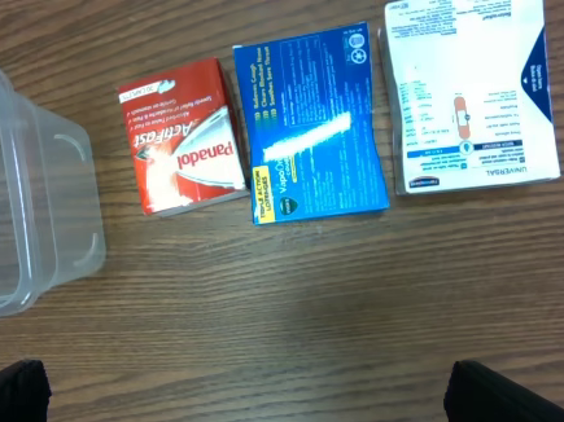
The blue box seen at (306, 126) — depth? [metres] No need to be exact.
0.25

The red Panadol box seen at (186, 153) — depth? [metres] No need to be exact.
0.27

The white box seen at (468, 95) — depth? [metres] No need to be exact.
0.23

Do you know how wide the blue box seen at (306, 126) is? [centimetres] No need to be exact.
7

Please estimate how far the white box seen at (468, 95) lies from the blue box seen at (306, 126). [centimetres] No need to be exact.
9

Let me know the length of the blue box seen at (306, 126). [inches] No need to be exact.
4

